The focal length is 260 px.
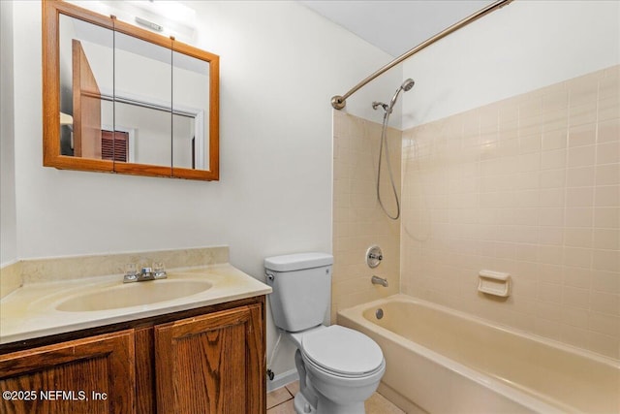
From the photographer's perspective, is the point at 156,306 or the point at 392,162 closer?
the point at 156,306

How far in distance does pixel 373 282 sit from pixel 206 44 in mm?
1897

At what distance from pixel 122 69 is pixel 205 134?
0.41m

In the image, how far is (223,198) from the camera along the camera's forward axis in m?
1.38

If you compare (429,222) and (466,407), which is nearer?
(466,407)

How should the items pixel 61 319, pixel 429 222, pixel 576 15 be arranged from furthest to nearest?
pixel 429 222 > pixel 576 15 > pixel 61 319

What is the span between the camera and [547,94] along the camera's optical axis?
4.80 feet

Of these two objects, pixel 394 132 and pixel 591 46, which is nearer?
pixel 591 46

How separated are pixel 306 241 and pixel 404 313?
105cm

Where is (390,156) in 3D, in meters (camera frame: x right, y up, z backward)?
(0.68, 0.42, -2.15)

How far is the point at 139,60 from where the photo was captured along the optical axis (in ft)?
3.76

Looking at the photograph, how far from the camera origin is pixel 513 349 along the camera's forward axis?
153 centimetres

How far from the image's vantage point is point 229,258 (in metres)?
1.38

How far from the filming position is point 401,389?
1.41 metres

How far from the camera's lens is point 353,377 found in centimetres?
105

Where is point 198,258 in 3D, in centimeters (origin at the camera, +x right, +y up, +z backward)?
(-57, -26, -130)

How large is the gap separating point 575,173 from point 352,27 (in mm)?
1643

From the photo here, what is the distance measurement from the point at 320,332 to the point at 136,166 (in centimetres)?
123

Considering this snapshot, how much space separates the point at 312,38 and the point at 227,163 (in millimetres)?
1049

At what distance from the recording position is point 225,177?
1.38 m

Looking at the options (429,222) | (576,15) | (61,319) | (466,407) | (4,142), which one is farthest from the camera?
(429,222)

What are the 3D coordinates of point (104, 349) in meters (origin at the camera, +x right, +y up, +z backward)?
(-0.58, -0.40, -0.72)

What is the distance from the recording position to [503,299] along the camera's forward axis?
63.9 inches
